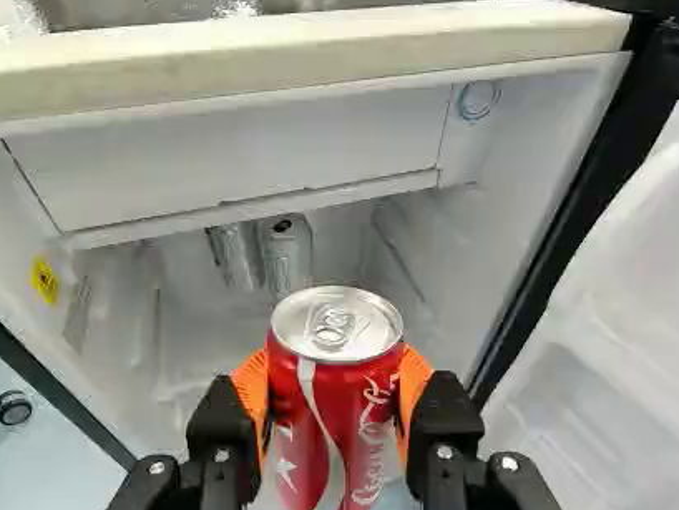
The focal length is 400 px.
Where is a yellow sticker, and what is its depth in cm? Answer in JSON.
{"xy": [47, 279], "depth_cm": 28.3}
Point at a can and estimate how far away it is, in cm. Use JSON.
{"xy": [337, 419], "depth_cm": 15.4}
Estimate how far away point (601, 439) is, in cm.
29.6
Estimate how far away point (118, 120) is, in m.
0.193
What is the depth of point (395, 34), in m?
0.201
